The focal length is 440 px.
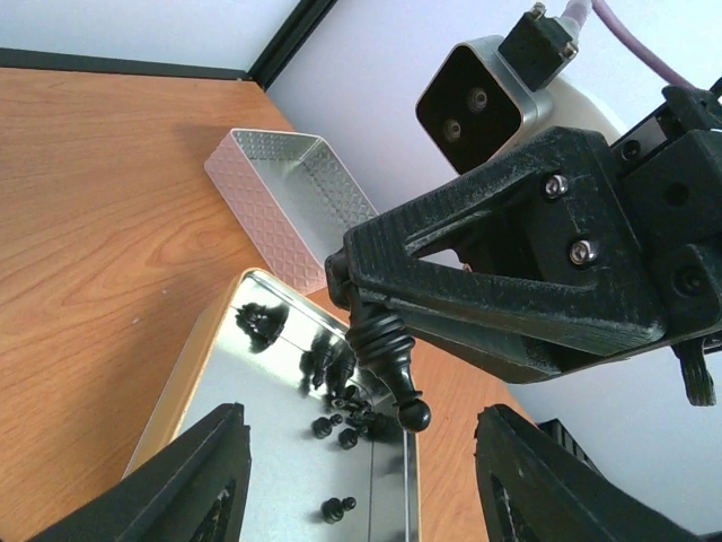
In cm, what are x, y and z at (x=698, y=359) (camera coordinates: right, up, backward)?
(11.6, -3.0, -14.8)

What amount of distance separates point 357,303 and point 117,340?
0.231 meters

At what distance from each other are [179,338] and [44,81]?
0.811 ft

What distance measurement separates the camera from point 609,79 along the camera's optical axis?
1.773 feet

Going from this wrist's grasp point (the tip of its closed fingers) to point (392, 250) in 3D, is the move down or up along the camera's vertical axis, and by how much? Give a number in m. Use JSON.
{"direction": "up", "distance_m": 0.040}

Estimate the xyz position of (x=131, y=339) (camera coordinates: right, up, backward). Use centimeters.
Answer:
(-15.0, -4.4, -29.0)

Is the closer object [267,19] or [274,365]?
[274,365]

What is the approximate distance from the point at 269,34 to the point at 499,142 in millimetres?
585

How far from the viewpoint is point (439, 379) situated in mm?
534

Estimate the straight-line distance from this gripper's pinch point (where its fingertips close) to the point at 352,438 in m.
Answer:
0.290

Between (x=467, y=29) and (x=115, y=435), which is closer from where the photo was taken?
(x=115, y=435)

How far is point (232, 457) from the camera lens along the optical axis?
3.51 inches

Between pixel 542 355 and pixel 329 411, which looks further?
pixel 329 411

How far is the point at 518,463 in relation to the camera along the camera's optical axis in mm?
75

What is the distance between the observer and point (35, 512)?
20.8 centimetres

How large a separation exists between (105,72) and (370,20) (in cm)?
35.9

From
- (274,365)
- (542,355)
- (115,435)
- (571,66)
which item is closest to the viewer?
(542,355)

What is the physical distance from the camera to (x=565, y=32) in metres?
0.160

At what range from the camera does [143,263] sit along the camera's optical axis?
1.082 feet

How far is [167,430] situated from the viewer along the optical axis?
8.97 inches

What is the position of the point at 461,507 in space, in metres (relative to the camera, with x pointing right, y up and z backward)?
(0.102, -0.230, -0.428)

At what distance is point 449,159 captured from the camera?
0.648 ft

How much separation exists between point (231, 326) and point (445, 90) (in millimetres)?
245

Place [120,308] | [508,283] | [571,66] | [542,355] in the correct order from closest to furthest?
[508,283] → [542,355] → [120,308] → [571,66]

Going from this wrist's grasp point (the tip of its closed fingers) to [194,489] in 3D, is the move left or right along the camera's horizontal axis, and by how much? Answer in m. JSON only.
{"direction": "left", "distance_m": 0.028}

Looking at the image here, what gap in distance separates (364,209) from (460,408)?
0.269 meters

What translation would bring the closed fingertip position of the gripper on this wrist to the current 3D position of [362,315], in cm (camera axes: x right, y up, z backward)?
(0.0, 2.4, -1.8)
